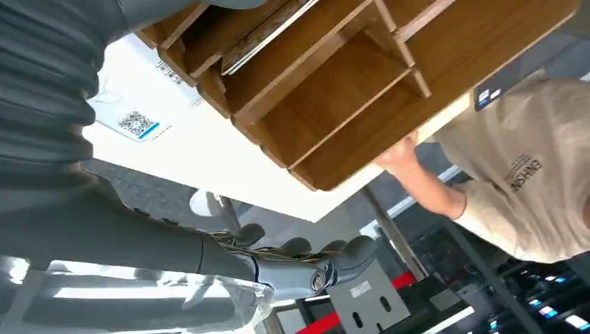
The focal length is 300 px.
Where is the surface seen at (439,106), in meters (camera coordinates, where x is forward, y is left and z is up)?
(0.198, -0.095, 0.042)

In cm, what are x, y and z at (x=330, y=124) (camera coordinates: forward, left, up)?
(20.7, -2.4, 3.1)

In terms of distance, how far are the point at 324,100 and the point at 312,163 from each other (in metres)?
0.05

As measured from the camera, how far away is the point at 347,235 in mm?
1180

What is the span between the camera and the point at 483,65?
0.19 m

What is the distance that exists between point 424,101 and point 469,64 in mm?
37

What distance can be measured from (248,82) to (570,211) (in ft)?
2.56

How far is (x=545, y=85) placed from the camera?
2.447 feet

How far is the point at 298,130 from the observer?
221 mm

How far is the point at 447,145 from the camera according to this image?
0.88 m

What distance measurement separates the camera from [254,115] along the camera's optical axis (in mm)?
238

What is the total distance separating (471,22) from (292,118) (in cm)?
14.1

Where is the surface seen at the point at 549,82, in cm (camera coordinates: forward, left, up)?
(74.8, -63.9, 21.8)

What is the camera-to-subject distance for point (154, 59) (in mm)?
202

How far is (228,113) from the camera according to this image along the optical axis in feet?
0.59

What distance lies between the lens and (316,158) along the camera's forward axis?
0.758 feet
